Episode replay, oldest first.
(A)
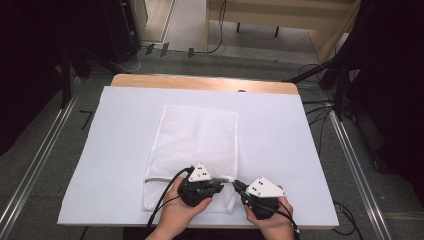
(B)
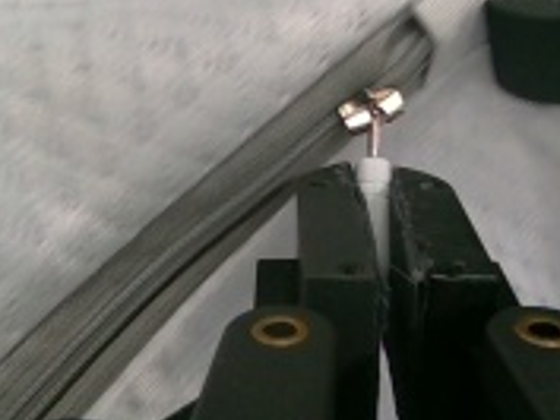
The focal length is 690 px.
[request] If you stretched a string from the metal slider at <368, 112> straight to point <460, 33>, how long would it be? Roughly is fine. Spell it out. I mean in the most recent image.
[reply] Two centimetres.
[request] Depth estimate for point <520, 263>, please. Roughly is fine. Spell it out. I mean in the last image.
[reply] Sixteen centimetres.
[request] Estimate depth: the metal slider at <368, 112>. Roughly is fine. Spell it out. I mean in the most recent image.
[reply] Thirteen centimetres.
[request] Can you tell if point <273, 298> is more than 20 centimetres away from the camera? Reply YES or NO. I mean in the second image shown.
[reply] NO.
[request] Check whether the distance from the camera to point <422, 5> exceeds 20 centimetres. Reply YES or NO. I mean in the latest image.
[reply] NO.
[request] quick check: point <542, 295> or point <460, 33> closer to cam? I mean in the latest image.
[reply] Point <460, 33>.
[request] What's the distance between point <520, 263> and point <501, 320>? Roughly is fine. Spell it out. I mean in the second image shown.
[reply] Nine centimetres.
